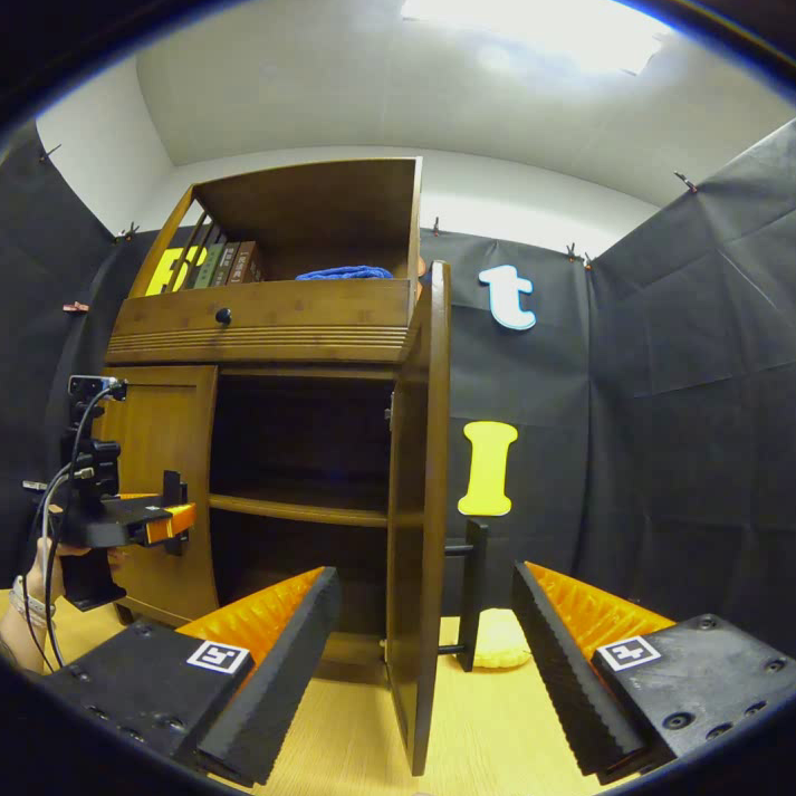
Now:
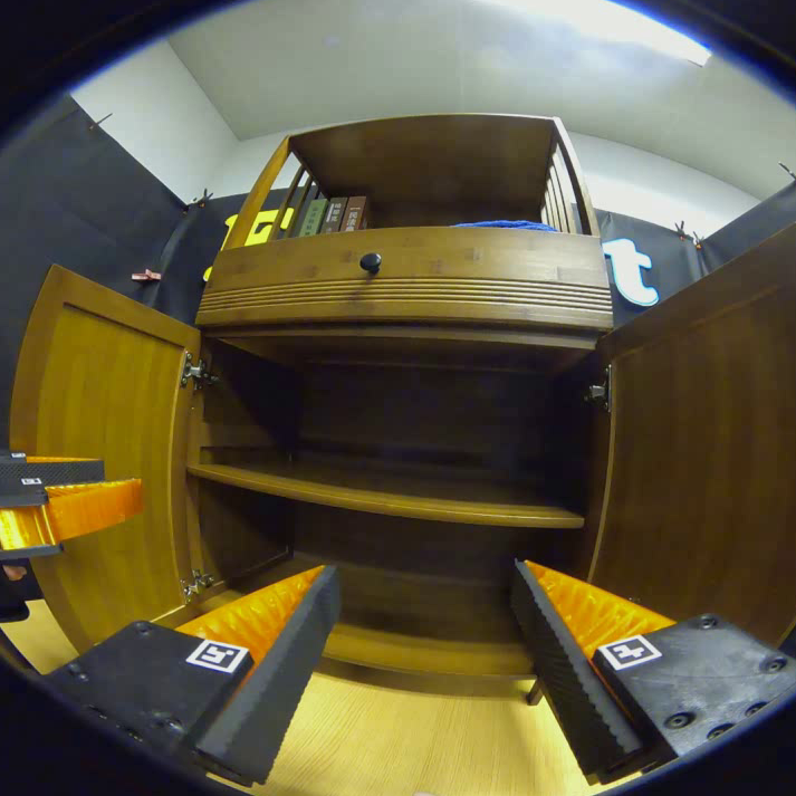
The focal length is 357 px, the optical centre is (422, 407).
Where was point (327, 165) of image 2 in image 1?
[227, 210]
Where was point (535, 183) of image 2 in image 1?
[407, 222]
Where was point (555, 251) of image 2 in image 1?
[366, 297]
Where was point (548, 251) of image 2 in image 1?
[361, 298]
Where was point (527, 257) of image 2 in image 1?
[343, 304]
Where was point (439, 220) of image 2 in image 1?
[321, 259]
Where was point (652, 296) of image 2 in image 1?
[529, 319]
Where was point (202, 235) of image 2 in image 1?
[123, 270]
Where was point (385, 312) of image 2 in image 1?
[231, 355]
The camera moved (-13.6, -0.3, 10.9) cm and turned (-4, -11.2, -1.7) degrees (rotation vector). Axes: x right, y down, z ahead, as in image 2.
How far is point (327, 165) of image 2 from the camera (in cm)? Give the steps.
Match in image 1: (227, 210)
Lens distortion: too large to triangulate
Depth ≈ 65.5 cm
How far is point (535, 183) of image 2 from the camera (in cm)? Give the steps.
Match in image 1: (407, 222)
Lens distortion: too large to triangulate
Depth ≈ 66.2 cm
